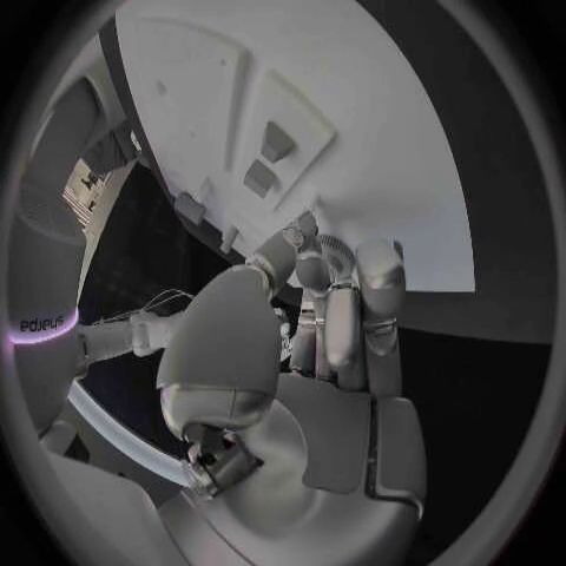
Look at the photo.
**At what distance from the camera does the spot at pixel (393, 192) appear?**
The spot at pixel (393, 192) sits about 3.4 inches away.

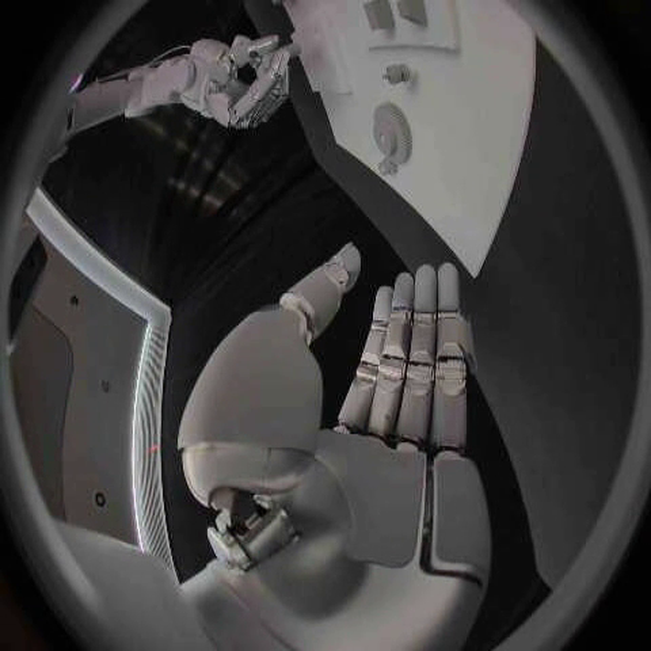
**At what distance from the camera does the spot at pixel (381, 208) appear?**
The spot at pixel (381, 208) sits about 13.9 inches away.

